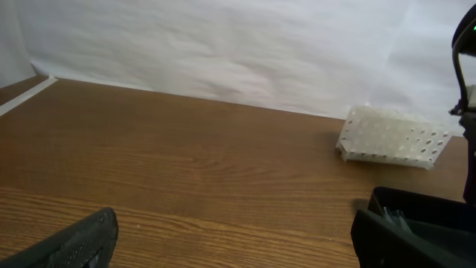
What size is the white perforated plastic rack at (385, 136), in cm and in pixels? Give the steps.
Real size ~ 18.8 cm
Edge pixels: (341, 131), (446, 143)
Size in pixels = sqrt((446 - 341)**2 + (143 - 131)**2) = 106 px
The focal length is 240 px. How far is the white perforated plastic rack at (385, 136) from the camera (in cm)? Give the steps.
Distance = focal length * real size / size in pixels = 240 * 18.8 / 106 = 42.6 cm
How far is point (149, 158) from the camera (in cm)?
39.3
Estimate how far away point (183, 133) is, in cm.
47.1
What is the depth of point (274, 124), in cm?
55.0
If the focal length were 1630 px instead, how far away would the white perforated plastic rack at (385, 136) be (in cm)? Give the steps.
Distance = focal length * real size / size in pixels = 1630 * 18.8 / 106 = 289.1 cm
